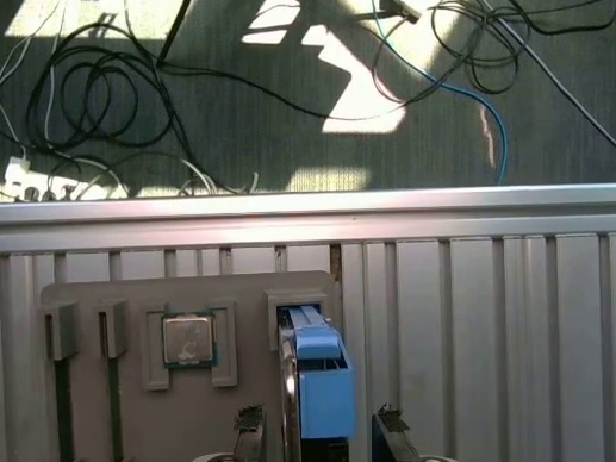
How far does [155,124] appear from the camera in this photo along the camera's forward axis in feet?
3.755

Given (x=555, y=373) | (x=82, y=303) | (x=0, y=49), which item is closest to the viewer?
(x=82, y=303)

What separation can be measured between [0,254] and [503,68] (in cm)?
119.9

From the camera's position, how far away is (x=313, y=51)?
3.876 ft

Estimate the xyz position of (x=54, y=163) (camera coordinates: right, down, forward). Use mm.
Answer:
(-622, -165, 1125)

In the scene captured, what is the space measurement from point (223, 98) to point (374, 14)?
0.427 m

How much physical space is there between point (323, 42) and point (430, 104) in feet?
0.999

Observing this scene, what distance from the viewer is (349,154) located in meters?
1.170

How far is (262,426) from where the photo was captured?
5.19 inches

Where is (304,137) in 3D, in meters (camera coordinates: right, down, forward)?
(-0.010, -0.227, 1.167)

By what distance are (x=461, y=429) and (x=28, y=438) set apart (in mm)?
313

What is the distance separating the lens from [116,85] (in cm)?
114.5

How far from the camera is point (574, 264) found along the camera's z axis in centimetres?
35.3

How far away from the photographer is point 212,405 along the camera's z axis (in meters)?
0.322

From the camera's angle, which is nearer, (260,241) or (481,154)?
(260,241)

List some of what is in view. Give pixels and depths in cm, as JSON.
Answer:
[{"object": "disk", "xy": [322, 381], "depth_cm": 17.9}, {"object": "grey holder", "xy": [244, 291], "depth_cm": 32.8}]

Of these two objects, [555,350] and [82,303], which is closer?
[82,303]

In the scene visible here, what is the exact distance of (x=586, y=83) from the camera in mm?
1213
